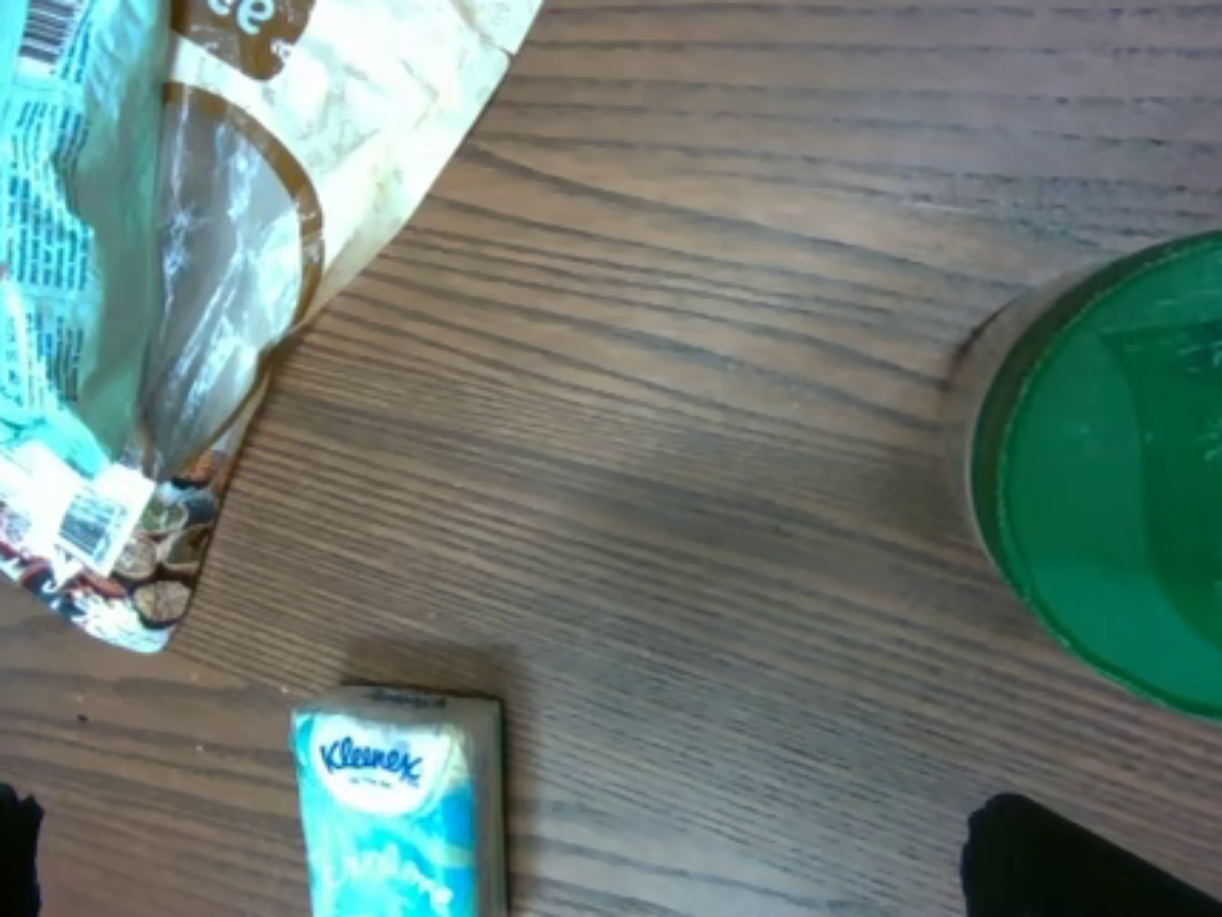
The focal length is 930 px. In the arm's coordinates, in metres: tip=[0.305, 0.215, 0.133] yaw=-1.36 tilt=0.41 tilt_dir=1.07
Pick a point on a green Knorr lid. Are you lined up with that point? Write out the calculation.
Green Knorr lid: at (1217, 459)
Spot straight below the gripper: (706, 552)
Error right in the picture ≈ 0.075 m
Error up in the picture ≈ 0.036 m
Picture right, in the arm's axes = (cos(yaw), sin(yaw)) = (cos(-1.36), sin(-1.36)) = (0.209, -0.978)
Picture up, in the arm's axes = (-sin(yaw), cos(yaw)) = (0.978, 0.209)
Move = error right × picture right + error up × picture up = 0.075 × (0.209, -0.978) + 0.036 × (0.978, 0.209) = (0.051, -0.066) m
New position = tip + move = (0.305, 0.215) + (0.051, -0.066) = (0.356, 0.149) m
Distance to move = √(0.051² + (-0.066)²) = 0.083 m
Lined up (within 0.02 m)? 0.083 ≥ 0.02, so no
